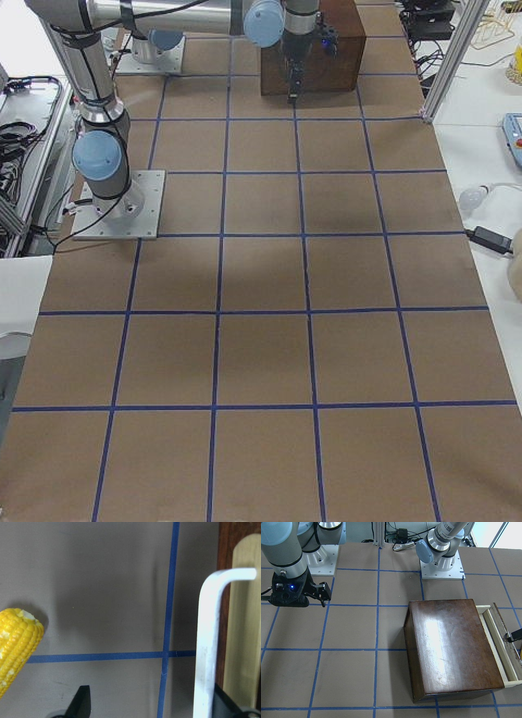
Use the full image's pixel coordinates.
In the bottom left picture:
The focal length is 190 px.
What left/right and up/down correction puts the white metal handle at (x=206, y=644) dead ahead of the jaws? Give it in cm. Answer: right 3.5 centimeters; up 4.7 centimeters
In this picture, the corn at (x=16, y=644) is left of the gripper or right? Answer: left
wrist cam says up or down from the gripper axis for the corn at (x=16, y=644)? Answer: up
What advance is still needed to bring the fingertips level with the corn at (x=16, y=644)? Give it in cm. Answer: 2.6 centimeters
